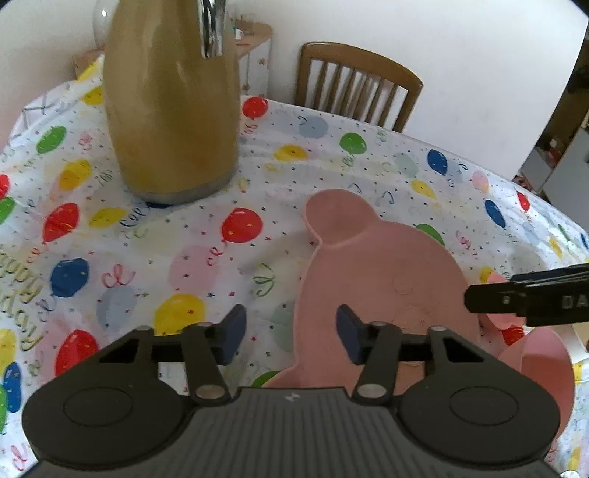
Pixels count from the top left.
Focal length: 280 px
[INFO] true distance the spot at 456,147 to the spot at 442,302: 1125 millimeters
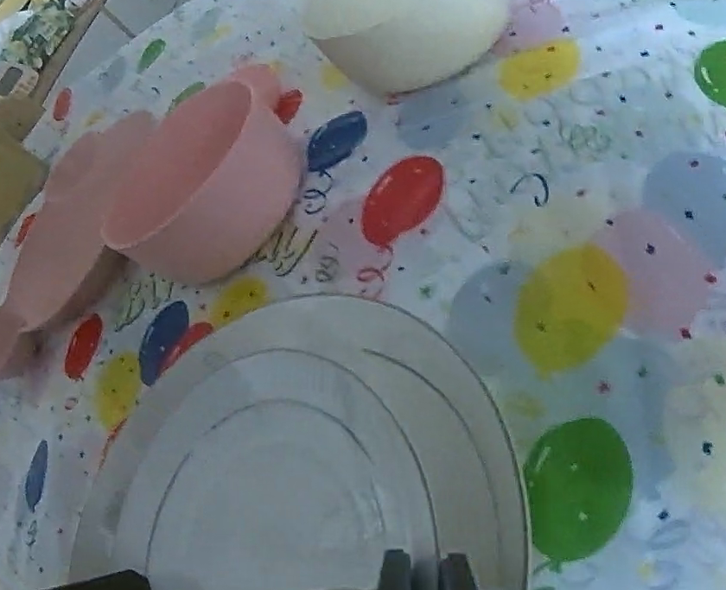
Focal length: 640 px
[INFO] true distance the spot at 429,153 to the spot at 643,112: 103 millimeters
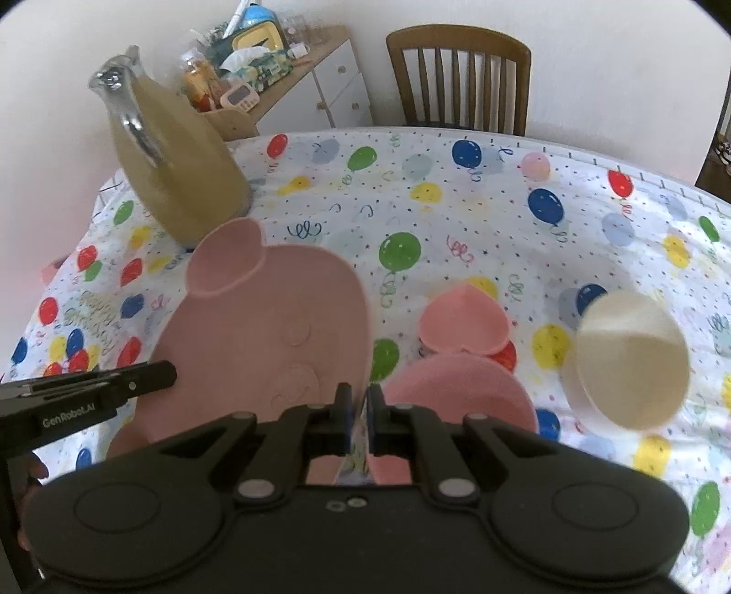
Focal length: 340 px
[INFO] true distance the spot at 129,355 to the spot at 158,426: 239 millimeters
